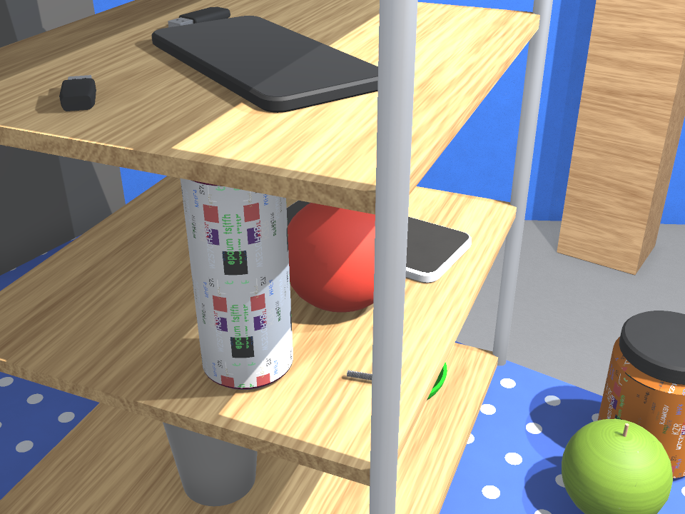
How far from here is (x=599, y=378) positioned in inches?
83.53

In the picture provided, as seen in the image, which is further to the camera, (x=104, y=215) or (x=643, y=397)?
(x=104, y=215)

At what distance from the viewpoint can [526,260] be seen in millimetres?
2662

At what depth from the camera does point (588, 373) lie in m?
2.143

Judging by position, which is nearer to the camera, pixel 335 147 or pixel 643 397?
pixel 335 147

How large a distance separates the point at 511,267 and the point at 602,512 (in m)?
0.214

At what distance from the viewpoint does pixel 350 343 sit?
0.481m

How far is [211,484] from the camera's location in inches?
21.77

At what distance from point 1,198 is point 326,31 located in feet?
1.565

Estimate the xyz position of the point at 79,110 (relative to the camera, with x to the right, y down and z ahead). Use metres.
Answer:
(-0.131, -0.073, 0.392)

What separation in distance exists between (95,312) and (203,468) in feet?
0.433

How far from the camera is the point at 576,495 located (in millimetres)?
549

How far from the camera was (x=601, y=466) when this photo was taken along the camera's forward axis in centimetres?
53.3

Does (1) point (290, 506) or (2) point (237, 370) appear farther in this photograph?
(1) point (290, 506)

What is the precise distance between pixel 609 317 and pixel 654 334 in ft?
6.178

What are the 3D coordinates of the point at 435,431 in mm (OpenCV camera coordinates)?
(75, 141, 634)

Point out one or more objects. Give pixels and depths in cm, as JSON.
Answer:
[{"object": "phone", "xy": [268, 63], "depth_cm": 43.4}]

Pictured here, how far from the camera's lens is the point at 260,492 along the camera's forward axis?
1.899 feet
